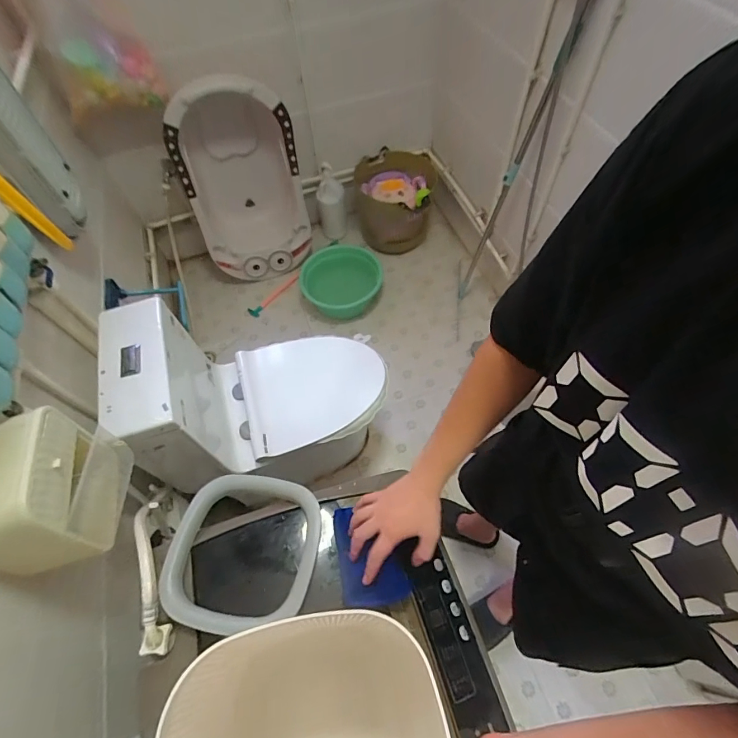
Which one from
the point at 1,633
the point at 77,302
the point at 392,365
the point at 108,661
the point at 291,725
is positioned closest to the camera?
the point at 291,725

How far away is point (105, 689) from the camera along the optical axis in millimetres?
752

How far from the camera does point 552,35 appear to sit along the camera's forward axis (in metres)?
1.124

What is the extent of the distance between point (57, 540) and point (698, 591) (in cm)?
78.6

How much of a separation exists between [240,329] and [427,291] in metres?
0.923

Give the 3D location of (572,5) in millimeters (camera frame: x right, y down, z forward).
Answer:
(545, -973, 1088)

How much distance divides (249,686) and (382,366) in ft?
2.870

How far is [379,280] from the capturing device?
197.4 cm

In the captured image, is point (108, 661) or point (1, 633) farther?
point (108, 661)

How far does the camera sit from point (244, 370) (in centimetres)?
129.5

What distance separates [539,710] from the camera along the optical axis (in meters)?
1.154

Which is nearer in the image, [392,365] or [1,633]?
[1,633]

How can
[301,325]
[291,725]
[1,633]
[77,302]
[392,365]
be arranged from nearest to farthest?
[291,725]
[1,633]
[77,302]
[392,365]
[301,325]

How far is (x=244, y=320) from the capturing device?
1.914m

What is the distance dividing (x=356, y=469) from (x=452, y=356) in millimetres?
645

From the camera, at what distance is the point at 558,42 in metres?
1.129

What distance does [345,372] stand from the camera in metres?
1.276

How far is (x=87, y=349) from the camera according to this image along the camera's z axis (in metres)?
1.101

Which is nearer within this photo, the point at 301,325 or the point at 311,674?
the point at 311,674

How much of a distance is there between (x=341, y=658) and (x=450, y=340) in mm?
1406

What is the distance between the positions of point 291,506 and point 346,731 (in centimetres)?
30.2

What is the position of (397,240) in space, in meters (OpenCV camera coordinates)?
(0.143, -0.648, 2.051)

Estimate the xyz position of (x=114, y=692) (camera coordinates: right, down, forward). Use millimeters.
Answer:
(-477, 606, 760)
